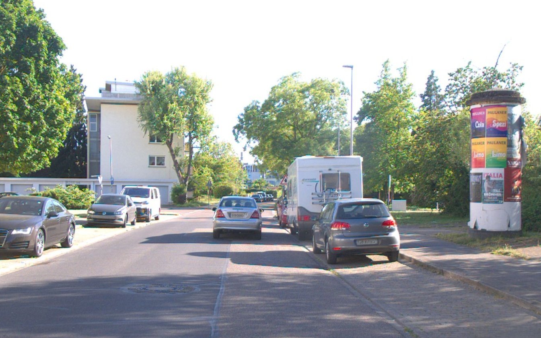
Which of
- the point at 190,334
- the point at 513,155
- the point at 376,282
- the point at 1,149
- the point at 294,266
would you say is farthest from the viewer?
the point at 1,149

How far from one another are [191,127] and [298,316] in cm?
7092

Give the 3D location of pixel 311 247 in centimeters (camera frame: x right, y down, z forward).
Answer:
(129, 233, 2034)

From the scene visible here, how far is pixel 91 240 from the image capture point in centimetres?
2119

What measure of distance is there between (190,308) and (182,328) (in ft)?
4.76

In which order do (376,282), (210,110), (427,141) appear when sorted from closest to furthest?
(376,282), (427,141), (210,110)

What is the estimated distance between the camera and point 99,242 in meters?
20.8

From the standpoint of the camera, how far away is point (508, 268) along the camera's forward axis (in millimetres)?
12701

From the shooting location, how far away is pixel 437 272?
524 inches

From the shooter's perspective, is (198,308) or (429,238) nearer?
(198,308)

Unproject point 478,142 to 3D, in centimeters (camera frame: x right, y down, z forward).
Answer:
(613, -75, 1951)

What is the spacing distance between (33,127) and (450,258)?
72.4ft

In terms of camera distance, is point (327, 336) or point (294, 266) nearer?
point (327, 336)

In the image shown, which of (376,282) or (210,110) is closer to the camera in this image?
(376,282)

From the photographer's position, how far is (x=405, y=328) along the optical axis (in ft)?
26.5

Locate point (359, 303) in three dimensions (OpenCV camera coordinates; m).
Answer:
(1.34, 1.94, 9.83)

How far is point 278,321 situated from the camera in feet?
26.4

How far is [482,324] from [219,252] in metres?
10.0

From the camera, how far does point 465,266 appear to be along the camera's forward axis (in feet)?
43.6

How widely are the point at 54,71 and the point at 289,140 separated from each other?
4585 centimetres

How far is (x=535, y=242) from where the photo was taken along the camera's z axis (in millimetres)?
17665

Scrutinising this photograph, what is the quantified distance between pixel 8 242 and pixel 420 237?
1265 centimetres

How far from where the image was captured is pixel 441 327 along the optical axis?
26.6ft
